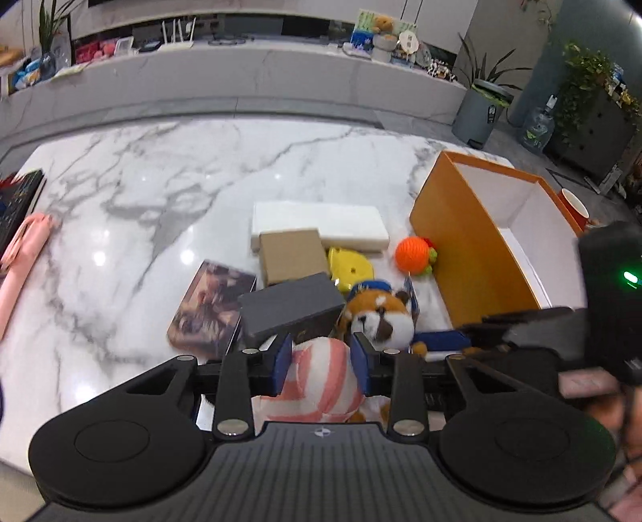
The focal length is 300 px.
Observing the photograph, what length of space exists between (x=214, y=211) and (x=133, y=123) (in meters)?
1.413

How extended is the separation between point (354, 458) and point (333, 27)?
206.2 centimetres

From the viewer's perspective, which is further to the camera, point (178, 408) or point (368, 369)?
point (368, 369)

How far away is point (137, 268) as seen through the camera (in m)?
0.285

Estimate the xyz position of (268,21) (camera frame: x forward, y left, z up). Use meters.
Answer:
(1.355, 0.315, 1.493)

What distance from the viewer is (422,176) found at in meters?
0.482

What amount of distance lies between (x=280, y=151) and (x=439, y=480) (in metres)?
0.477

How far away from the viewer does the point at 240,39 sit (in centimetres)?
136.9

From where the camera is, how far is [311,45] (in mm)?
1443

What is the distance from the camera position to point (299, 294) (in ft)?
0.695

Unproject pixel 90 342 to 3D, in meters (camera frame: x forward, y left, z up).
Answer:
(0.224, 0.226, -0.075)

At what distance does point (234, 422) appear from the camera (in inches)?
2.42

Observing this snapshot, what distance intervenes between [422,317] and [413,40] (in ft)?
6.244

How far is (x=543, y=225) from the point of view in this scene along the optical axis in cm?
37.0

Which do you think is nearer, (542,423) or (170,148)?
(542,423)

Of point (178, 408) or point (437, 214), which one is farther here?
point (437, 214)

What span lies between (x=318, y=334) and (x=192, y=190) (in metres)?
0.272

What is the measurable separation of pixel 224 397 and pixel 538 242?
0.492 meters

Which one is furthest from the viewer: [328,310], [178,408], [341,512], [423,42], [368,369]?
[423,42]

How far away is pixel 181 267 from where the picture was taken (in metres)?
0.297

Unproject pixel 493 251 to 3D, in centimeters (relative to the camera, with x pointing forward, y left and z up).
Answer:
(24.3, -16.0, 1.4)

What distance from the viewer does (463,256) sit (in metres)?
0.289

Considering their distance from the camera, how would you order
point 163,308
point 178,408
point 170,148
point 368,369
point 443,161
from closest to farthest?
point 178,408, point 368,369, point 163,308, point 443,161, point 170,148
